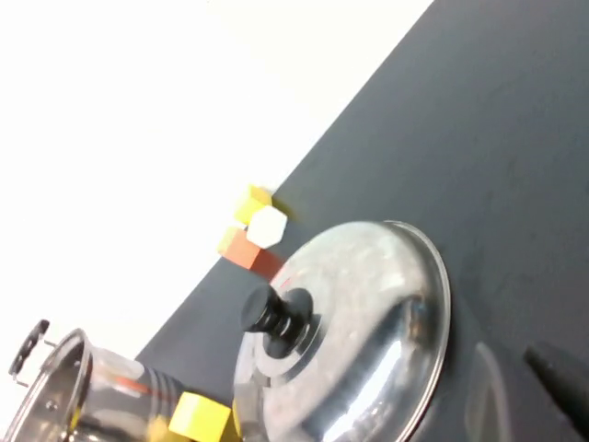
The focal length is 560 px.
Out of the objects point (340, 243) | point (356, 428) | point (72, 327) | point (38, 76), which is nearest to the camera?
point (356, 428)

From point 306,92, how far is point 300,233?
17.4cm

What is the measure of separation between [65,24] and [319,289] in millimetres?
394

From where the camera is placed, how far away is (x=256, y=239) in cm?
62.8

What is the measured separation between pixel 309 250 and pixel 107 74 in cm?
31.8

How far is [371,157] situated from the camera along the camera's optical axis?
54.2cm

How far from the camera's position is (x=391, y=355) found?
0.342m

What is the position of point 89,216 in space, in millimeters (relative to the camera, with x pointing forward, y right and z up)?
(699, -253, 20)

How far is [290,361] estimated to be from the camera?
39.3 centimetres

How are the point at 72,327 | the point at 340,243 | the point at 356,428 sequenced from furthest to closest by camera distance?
the point at 72,327 → the point at 340,243 → the point at 356,428

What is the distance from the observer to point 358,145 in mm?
577

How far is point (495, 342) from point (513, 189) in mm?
107

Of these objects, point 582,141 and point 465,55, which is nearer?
point 582,141

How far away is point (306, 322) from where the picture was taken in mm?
395

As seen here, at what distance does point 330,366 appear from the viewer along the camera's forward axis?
1.187 feet

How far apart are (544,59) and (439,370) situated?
239mm

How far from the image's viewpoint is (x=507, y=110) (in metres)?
0.413

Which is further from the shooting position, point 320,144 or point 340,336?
point 320,144

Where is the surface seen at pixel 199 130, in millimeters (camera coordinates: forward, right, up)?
(654, -109, 120)

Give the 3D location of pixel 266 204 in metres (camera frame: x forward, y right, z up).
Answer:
(0.672, -0.032, 0.034)

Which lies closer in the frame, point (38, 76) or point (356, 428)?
point (356, 428)

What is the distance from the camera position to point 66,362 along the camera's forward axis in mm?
545

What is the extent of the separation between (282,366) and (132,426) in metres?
0.193
